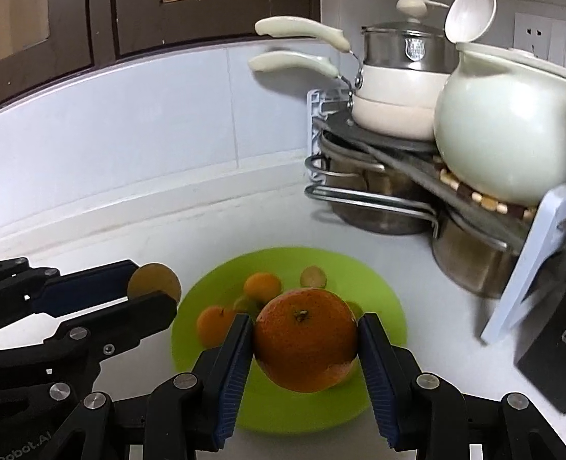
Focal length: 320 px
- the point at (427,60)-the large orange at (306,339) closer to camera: The large orange at (306,339)
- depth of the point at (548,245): 174 millimetres
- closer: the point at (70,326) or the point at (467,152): The point at (70,326)
